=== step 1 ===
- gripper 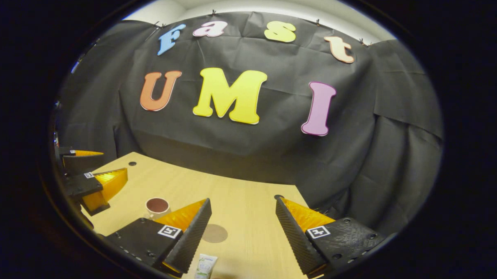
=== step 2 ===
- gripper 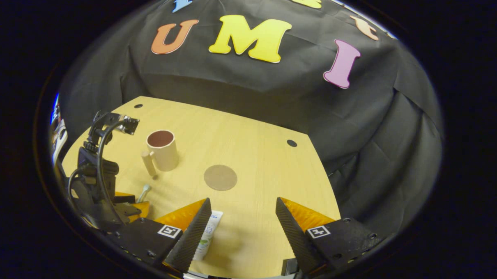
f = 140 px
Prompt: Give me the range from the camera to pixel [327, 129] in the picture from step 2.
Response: around 63.1 cm

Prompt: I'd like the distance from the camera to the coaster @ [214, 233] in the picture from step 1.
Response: around 29.6 cm

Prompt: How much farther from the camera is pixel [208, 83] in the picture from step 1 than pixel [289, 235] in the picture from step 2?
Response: 55.1 cm

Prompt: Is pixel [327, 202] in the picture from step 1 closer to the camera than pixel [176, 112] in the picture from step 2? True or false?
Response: false

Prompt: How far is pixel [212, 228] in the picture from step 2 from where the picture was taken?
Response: around 20.6 cm

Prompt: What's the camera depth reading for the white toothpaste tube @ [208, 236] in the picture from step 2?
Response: around 18.3 cm

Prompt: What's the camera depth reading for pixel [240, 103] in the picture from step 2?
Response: around 64.4 cm

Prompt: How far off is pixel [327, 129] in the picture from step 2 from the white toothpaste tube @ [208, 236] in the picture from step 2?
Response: around 73.5 cm

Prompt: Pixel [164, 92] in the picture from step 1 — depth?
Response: around 62.5 cm

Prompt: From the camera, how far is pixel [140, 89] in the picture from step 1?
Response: around 62.4 cm

